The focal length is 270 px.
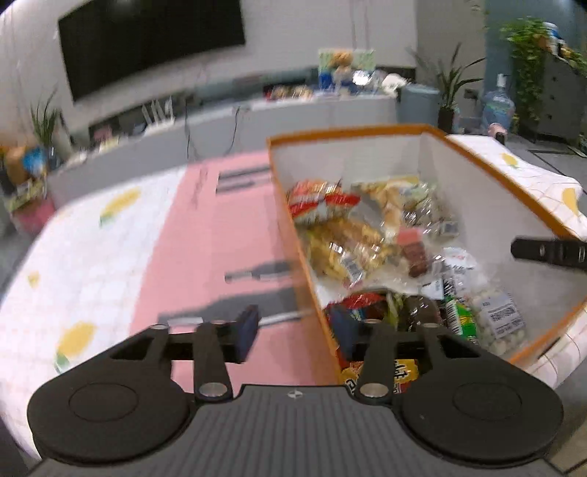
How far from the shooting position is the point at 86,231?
1.372 ft

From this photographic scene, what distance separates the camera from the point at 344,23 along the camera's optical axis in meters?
1.287

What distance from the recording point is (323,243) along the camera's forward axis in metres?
0.279

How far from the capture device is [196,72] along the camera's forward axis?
4.488 ft

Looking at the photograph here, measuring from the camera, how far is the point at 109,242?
0.376 m

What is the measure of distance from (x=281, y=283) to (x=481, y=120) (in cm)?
238.8

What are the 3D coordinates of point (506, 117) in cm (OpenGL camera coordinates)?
(163.9, 98.7, -147.6)

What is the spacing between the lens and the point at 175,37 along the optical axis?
3.673ft

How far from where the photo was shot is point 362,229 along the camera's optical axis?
0.286 metres

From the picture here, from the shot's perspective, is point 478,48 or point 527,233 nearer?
point 527,233

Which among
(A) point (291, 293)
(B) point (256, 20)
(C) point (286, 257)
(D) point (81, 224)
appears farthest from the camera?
(B) point (256, 20)

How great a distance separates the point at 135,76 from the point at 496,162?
188.2 centimetres

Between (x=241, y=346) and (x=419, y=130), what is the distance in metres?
0.337

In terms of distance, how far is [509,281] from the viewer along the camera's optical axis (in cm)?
20.5

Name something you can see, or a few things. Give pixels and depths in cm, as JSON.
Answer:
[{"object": "orange-rimmed box", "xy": [430, 131], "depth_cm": 29.4}, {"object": "red-and-white packet", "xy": [315, 200], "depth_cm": 27.4}, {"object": "pink mat", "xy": [220, 235], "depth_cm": 35.6}, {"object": "pink cap", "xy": [409, 236], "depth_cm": 24.8}, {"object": "green wrapper", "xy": [456, 315], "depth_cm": 19.0}]

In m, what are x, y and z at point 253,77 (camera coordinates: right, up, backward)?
(-0.264, 1.056, -1.496)

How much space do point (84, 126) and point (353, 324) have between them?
2.164 metres

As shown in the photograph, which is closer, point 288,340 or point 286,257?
point 288,340
